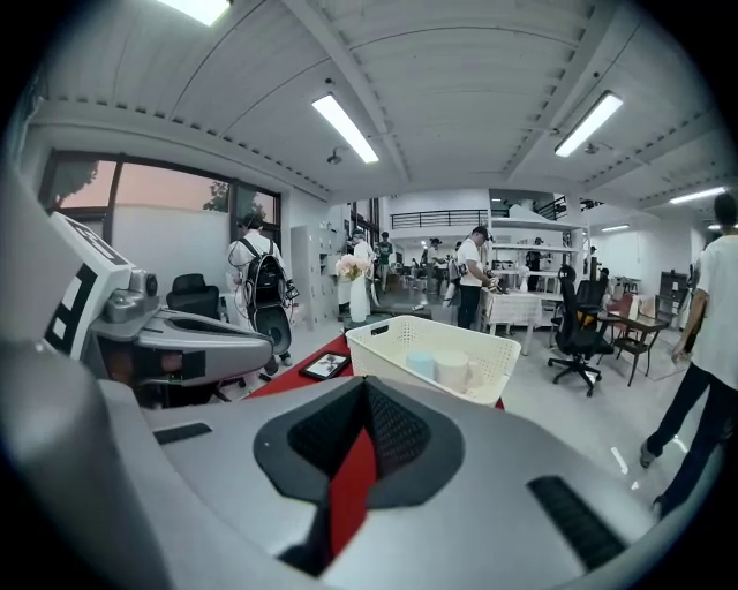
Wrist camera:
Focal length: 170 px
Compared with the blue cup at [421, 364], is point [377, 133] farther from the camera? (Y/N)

Y.

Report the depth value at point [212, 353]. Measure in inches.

3.5

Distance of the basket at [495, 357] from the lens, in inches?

13.9

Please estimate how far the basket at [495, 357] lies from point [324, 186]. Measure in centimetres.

409.8

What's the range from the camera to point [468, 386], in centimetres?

36.4

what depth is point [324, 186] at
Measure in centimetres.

336.3

